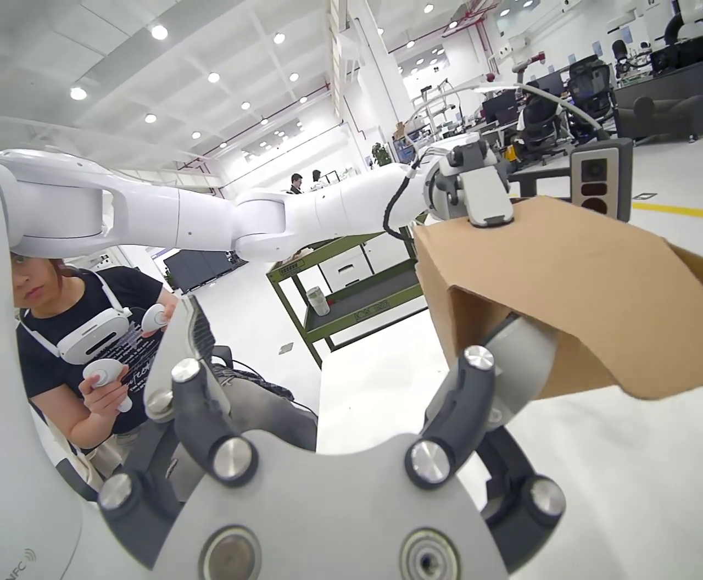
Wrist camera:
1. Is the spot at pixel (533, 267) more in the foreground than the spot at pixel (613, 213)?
Yes
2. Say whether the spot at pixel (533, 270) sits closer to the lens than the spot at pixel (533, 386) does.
No
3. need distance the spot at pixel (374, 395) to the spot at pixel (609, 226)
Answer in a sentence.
It's about 457 millimeters.
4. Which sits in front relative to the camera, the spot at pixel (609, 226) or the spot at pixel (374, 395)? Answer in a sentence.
The spot at pixel (609, 226) is nearer.
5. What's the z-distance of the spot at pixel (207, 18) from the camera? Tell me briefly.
Roughly 3467 millimeters.
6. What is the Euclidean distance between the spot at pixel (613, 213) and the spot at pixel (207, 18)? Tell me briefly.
approx 5311 millimeters
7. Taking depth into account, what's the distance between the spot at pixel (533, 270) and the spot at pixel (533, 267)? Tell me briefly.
Estimated: 2 millimeters.
